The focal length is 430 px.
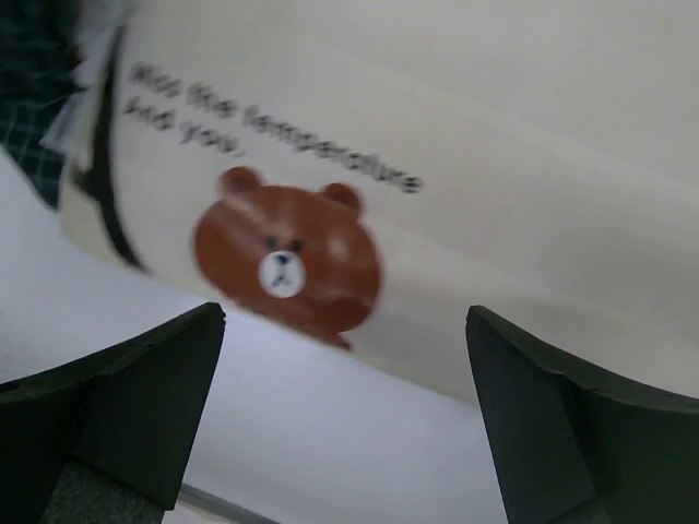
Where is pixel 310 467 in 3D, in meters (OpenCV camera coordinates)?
(-0.037, 0.160, 0.326)

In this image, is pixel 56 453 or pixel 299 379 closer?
pixel 56 453

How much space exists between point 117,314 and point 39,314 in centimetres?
6.8

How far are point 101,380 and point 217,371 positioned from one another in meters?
0.26

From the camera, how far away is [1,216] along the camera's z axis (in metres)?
0.33

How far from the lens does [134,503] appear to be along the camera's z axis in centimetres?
9.3

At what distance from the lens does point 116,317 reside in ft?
1.07

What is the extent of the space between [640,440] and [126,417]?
94 mm

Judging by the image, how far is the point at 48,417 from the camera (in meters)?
0.07

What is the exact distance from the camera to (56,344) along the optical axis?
0.34m

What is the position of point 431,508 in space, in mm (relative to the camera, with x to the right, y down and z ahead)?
(54, 186, 317)

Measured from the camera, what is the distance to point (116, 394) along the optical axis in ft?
0.28

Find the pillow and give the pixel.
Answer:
[492, 142]

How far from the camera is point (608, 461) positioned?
65 mm

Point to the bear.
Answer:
[289, 262]

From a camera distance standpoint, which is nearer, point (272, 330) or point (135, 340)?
point (135, 340)

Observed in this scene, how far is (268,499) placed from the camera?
336mm

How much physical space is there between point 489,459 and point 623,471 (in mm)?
273

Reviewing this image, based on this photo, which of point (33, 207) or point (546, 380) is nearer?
point (546, 380)
